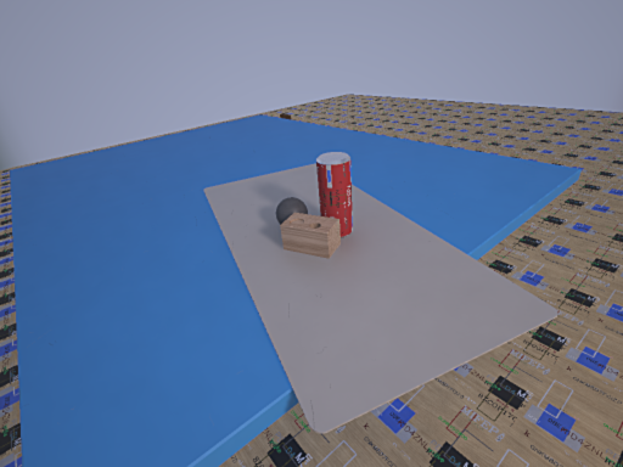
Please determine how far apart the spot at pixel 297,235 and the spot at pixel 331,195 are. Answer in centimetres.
8
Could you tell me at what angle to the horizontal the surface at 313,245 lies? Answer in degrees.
90
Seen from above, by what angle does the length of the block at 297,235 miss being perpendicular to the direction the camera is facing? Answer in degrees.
27
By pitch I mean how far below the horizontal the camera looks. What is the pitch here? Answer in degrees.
29
